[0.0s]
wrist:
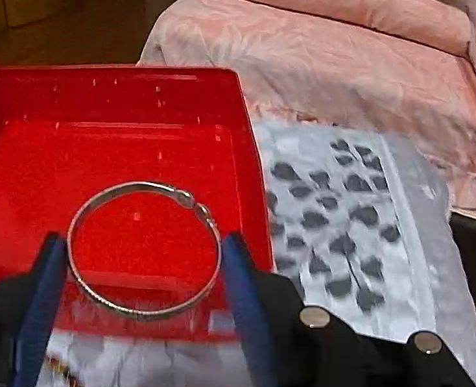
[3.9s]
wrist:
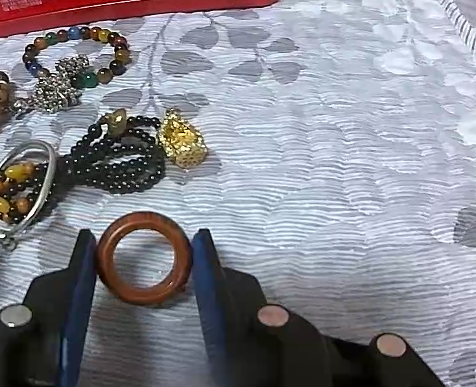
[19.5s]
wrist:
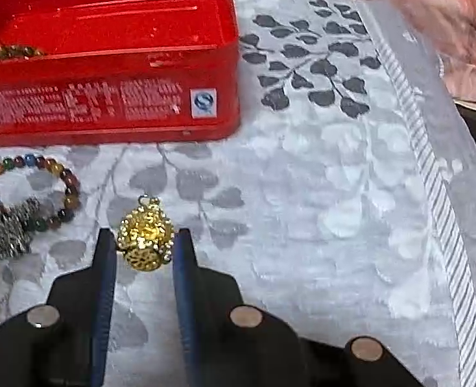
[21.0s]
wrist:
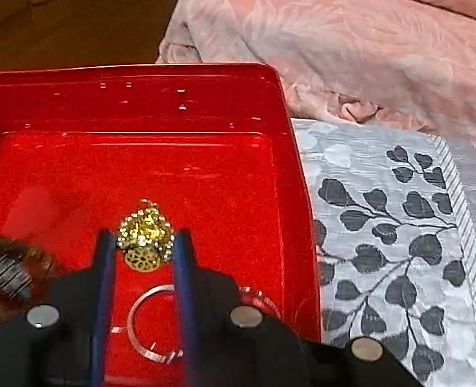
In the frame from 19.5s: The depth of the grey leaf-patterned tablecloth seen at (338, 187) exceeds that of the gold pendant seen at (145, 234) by 104mm.
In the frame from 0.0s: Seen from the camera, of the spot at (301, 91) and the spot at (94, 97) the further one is the spot at (301, 91).
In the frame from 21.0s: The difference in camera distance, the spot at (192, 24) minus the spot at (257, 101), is 358mm.
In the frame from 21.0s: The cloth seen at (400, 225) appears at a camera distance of 273mm.
